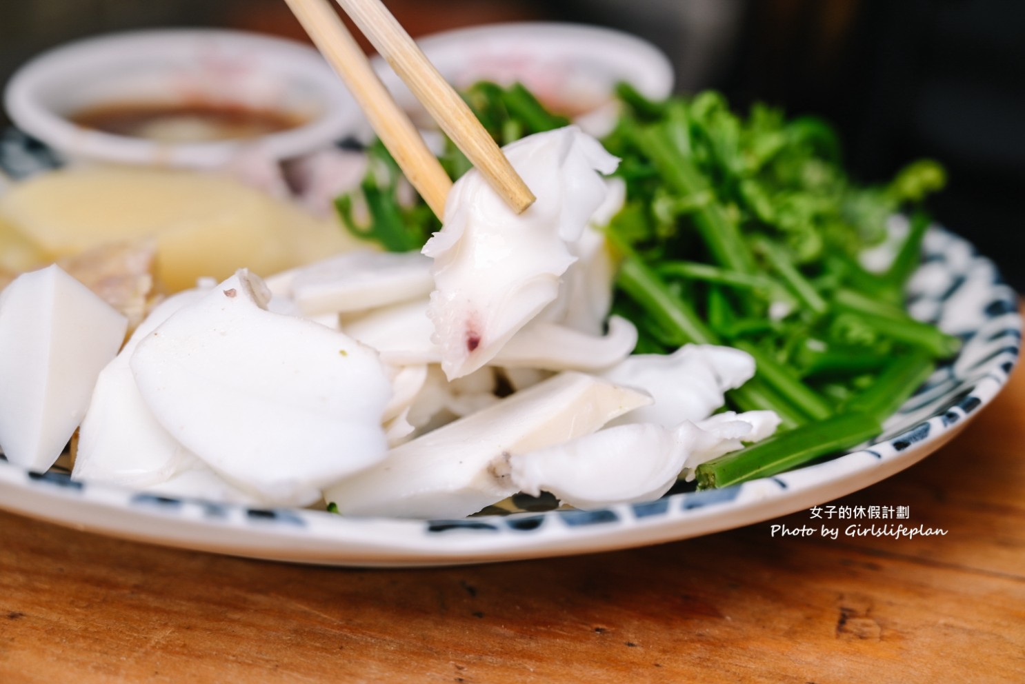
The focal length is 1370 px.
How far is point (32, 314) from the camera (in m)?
0.201
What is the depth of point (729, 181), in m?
0.261
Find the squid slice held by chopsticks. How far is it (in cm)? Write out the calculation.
Pixel: (512, 245)
Edges: (442, 365), (581, 132)
Size in pixels = sqrt((581 - 442)^2 + (365 - 132)^2) = 271 px
Physical size: about 4.0 cm
Depth = focal length * physical size / size in pixels = 1370 * 4.0 / 271 = 20.2 cm
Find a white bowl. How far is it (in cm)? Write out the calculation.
Pixel: (546, 65)
Edges: (374, 58), (672, 73)
Size in pixels = sqrt((672 - 374)^2 + (73 - 58)^2) = 298 px
Physical size: about 8.1 cm
Depth = focal length * physical size / size in pixels = 1370 * 8.1 / 298 = 37.2 cm
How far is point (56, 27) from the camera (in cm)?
47.5
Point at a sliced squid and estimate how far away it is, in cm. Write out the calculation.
Pixel: (478, 449)
Edges: (339, 511), (643, 394)
Size in pixels = sqrt((643 - 339)^2 + (511 - 394)^2) = 326 px
Physical size: about 4.8 cm
Depth = focal length * physical size / size in pixels = 1370 * 4.8 / 326 = 20.2 cm
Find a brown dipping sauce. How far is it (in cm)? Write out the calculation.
Pixel: (185, 121)
Edges: (69, 117), (303, 123)
Size in pixels = sqrt((303 - 69)^2 + (123 - 117)^2) = 234 px
Physical size: about 6.0 cm
Depth = focal length * physical size / size in pixels = 1370 * 6.0 / 234 = 35.1 cm
